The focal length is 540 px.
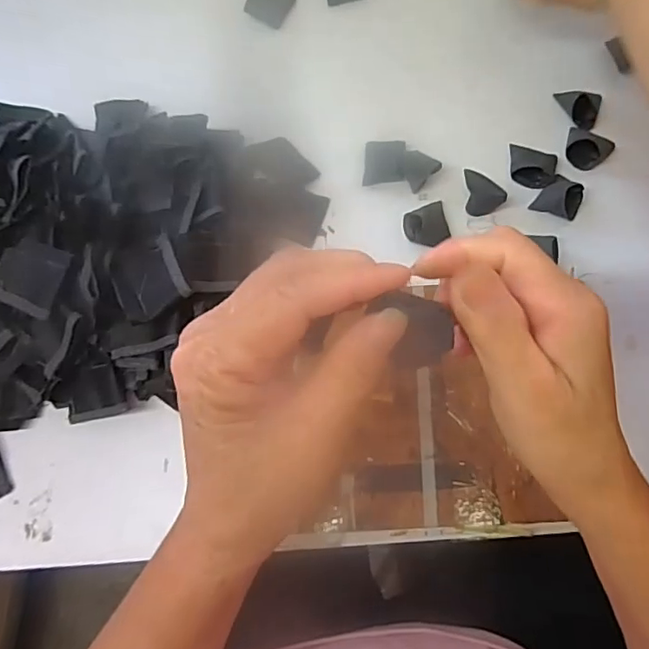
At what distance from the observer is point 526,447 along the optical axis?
0.200 meters

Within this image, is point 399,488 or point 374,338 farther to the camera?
point 399,488

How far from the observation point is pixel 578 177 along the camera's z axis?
43.7 centimetres

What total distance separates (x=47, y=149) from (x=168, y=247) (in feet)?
0.439

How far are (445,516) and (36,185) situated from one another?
1.259 feet

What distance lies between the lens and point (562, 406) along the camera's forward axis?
188mm

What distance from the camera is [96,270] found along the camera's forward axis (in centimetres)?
39.8

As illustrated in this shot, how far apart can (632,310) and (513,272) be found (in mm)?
274

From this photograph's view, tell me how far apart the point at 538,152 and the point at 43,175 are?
15.64 inches

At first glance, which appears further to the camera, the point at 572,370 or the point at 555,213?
the point at 555,213

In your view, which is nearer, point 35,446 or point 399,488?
point 399,488

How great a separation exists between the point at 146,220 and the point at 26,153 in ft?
0.372

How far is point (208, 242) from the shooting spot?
414 mm

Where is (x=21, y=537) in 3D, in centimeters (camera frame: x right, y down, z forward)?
(-20.7, 14.6, 42.6)

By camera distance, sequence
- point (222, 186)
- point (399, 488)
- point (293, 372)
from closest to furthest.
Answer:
point (293, 372) → point (399, 488) → point (222, 186)

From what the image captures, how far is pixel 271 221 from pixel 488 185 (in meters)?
0.180

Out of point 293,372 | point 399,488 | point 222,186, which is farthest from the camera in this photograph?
point 222,186

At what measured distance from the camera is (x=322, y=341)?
18.3 cm

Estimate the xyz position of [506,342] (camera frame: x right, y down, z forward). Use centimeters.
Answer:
(6.6, 0.6, 18.8)

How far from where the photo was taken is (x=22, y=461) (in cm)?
44.0

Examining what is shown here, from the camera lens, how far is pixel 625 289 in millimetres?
407

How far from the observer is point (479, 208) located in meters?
0.440

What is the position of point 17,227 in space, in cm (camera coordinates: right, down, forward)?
(-22.3, -7.5, 43.0)
